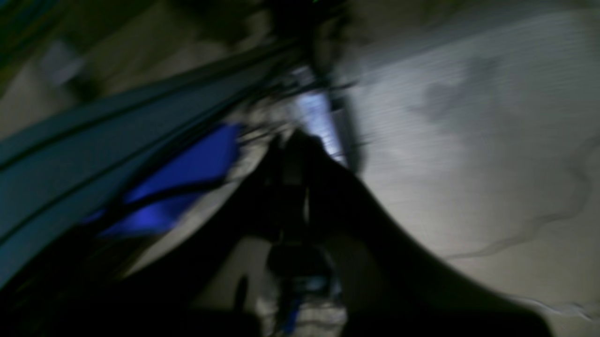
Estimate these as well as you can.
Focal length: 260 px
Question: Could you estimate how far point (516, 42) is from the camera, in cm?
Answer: approximately 15 cm

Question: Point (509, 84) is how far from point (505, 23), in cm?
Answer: approximately 4 cm

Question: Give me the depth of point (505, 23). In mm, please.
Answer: approximately 147 mm

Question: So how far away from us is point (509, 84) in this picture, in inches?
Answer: approximately 6 in

